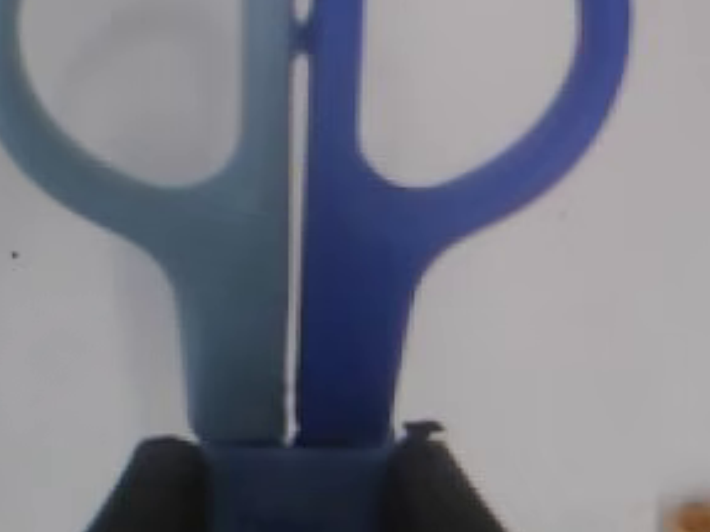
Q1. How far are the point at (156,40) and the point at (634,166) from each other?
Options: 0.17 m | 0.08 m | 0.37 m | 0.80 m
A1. 0.08 m

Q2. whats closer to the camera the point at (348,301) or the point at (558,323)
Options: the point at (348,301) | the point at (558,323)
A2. the point at (348,301)

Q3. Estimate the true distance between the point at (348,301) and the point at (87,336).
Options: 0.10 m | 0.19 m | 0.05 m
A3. 0.10 m

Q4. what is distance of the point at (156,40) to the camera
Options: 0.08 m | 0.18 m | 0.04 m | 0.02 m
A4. 0.18 m

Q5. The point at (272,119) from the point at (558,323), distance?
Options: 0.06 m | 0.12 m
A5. 0.12 m

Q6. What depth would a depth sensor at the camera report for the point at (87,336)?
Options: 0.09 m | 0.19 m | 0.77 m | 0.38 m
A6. 0.19 m

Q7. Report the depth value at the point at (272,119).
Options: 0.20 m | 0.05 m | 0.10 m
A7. 0.10 m

